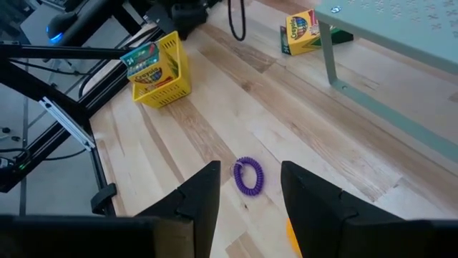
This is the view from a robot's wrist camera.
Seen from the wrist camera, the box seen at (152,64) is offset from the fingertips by 156mm to the left.
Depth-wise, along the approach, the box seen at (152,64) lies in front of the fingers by 354mm.
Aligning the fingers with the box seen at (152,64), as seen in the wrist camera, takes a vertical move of 17mm up.
